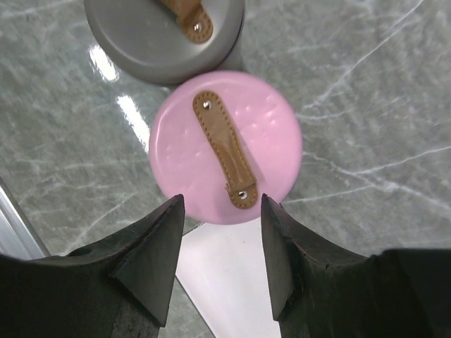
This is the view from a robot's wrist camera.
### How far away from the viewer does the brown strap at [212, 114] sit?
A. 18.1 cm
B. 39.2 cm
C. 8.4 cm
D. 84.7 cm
A. 18.1 cm

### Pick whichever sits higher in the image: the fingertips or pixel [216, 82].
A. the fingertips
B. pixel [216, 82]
B. pixel [216, 82]

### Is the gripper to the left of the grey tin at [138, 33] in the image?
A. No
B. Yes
A. No

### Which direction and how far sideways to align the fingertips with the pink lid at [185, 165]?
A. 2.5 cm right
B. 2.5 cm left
B. 2.5 cm left

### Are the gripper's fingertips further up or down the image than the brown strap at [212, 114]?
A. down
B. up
A. down

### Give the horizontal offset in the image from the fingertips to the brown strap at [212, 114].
0.7 cm left

